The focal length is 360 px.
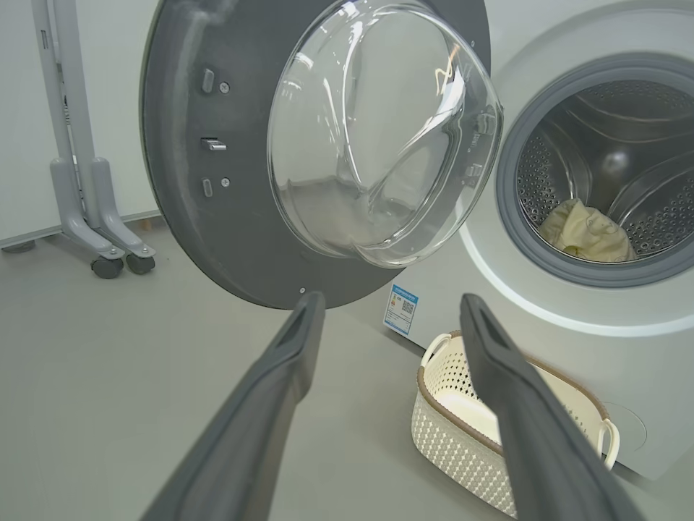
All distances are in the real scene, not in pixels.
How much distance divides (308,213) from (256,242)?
0.184ft

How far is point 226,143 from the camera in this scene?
0.944ft

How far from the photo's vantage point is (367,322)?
33.52 inches

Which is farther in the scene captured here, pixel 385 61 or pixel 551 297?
pixel 551 297

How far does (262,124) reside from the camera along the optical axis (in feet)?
0.977

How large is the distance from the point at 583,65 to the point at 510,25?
116 millimetres

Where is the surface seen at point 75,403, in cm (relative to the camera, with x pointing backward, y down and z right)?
(-58.6, 22.1, -41.8)

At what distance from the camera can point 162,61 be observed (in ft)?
0.823

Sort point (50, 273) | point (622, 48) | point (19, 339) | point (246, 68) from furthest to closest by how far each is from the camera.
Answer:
1. point (50, 273)
2. point (19, 339)
3. point (622, 48)
4. point (246, 68)

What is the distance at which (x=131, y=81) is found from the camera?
836 millimetres

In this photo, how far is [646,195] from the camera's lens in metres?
0.617

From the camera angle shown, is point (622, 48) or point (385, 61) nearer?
point (385, 61)

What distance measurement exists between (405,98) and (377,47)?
0.169 feet

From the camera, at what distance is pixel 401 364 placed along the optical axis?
743 millimetres

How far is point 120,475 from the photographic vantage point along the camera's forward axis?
0.503 m

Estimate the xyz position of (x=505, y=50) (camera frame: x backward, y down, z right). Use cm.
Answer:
(-47.2, -30.4, 22.8)

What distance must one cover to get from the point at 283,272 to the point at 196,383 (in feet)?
1.252
